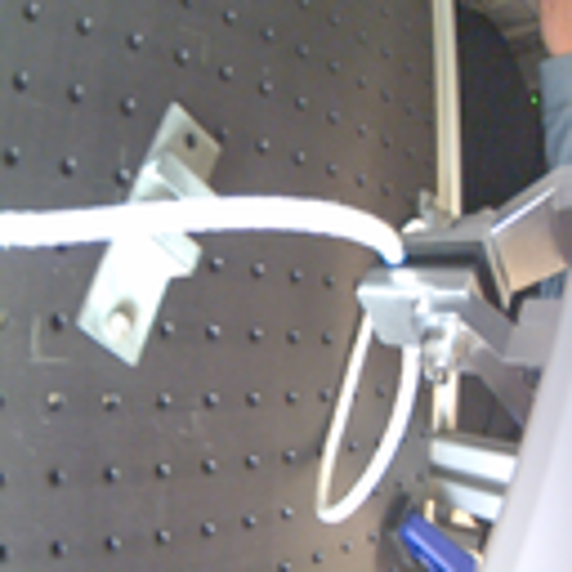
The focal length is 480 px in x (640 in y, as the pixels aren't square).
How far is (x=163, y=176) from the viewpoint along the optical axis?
0.18 m

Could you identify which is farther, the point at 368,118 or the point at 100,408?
the point at 368,118

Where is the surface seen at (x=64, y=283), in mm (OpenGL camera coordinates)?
(-88, 2, -178)

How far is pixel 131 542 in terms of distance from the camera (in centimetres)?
19.4

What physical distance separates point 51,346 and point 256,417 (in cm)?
10.4

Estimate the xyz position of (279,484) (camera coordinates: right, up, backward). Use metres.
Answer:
(-0.002, -0.077, -0.243)

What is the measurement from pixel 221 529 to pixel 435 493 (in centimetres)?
18.1

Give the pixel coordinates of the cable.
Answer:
(203, 216)

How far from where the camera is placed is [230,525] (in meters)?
0.22

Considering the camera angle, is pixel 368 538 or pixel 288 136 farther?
pixel 368 538

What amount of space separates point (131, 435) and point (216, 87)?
12.9 centimetres

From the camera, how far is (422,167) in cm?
32.2

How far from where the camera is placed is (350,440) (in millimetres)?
276

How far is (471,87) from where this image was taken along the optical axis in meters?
0.64

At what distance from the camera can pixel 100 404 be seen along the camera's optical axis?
0.19m

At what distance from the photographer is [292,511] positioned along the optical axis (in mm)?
249

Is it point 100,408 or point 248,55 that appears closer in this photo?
point 100,408

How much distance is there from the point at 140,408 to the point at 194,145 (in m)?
0.09
